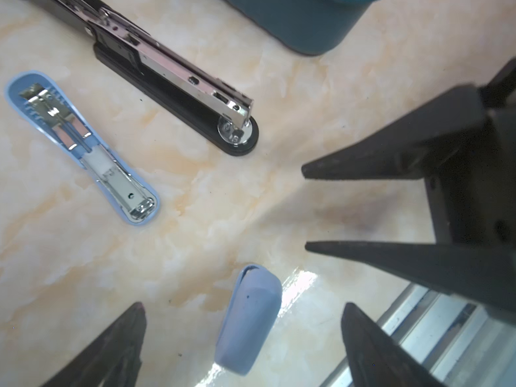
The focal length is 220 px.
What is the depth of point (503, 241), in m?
0.087
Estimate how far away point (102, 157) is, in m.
0.155
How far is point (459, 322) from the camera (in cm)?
18.3
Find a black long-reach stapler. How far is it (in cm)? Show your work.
Position in the image: (204, 102)
Endpoints: (127, 80), (156, 40)
Size in the image = sqrt((156 - 127)^2 + (80 - 40)^2) = 49 px
Physical size: about 3.9 cm
Depth = focal length * physical size / size in the image = 220 * 3.9 / 49 = 17.5 cm
